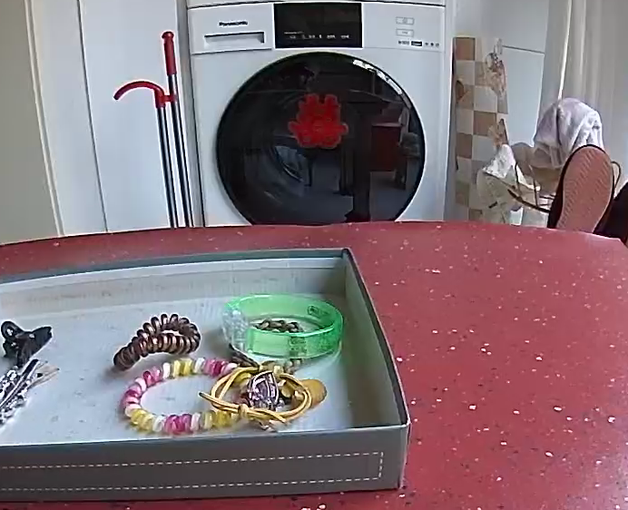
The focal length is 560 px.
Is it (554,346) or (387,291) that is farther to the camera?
(387,291)

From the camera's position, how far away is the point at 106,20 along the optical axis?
1236mm

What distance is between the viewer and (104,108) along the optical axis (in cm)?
131.7

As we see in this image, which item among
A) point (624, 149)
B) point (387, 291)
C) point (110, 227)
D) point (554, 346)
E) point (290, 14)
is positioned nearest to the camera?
point (554, 346)

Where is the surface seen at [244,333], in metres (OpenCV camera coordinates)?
(-0.039, 0.044, 0.315)

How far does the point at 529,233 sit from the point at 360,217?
85.3 centimetres

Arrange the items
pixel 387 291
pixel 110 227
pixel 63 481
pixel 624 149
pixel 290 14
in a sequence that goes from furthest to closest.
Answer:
pixel 110 227, pixel 290 14, pixel 624 149, pixel 387 291, pixel 63 481

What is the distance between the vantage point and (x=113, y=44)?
1261mm

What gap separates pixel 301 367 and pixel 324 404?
0.121ft

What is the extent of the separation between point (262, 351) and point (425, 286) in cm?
17.7

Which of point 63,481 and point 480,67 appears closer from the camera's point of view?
point 63,481

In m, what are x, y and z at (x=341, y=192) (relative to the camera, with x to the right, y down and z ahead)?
(0.068, -0.157, 1.390)

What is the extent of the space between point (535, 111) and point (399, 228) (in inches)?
42.99

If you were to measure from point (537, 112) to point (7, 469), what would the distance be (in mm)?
1535

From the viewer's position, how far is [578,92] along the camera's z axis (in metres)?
1.181

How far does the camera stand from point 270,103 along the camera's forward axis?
1.307 m

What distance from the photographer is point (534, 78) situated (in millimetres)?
1424

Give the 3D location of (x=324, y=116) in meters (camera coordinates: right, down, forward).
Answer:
(0.027, -0.337, 1.320)

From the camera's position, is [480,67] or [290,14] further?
[480,67]

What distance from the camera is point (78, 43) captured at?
4.085ft

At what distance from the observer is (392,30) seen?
125.6 cm

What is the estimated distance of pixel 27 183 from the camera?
106.4 centimetres

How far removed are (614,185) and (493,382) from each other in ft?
2.571
